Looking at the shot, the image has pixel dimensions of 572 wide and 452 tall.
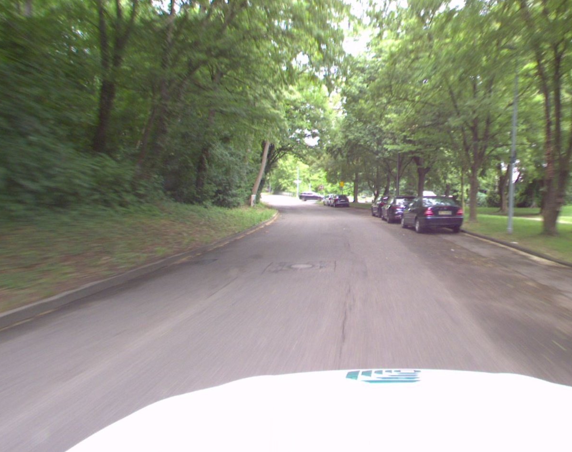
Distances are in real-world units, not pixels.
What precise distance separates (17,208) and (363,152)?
1648 inches

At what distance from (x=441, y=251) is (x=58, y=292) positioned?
8.31 metres

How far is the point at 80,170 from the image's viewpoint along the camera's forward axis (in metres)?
12.8

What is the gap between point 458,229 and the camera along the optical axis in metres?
16.9

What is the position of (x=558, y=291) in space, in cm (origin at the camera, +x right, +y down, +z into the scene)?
(413, 99, 639)

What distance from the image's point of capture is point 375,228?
2008cm

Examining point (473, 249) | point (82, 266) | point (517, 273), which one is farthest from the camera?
point (473, 249)

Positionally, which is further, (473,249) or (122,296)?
(473,249)

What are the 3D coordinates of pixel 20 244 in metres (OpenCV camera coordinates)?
(-4.47, 0.28, 9.29)

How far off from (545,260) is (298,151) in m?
46.1

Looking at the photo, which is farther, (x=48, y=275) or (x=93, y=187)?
(x=93, y=187)

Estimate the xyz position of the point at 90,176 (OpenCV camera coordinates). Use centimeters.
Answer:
(-484, -131, 1322)

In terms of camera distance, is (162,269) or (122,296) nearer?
(122,296)

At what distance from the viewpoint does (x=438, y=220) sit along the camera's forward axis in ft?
53.1

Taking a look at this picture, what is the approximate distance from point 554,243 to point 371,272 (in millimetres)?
5767

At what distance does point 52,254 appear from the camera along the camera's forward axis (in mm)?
9373

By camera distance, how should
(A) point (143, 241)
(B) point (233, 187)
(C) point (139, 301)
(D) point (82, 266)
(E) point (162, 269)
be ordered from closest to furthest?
(C) point (139, 301) < (D) point (82, 266) < (E) point (162, 269) < (A) point (143, 241) < (B) point (233, 187)

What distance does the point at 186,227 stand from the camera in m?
16.7

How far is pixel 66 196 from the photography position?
12.6 meters

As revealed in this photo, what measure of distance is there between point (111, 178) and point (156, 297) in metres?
6.82

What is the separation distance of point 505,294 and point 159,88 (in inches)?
500

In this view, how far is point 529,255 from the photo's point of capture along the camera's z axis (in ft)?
33.5

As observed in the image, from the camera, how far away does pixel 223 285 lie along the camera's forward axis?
27.7 feet
